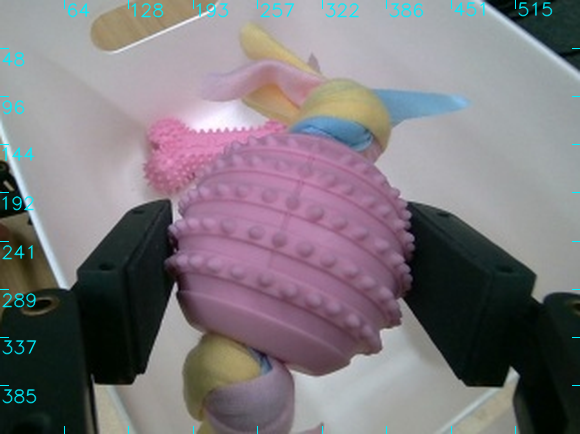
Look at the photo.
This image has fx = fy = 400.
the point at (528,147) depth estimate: 18 cm
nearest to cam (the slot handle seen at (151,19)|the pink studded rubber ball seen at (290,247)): the pink studded rubber ball
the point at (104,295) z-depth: 6 cm
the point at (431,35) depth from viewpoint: 19 cm
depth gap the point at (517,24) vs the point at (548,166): 117 cm
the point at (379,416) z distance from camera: 21 cm
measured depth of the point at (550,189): 18 cm
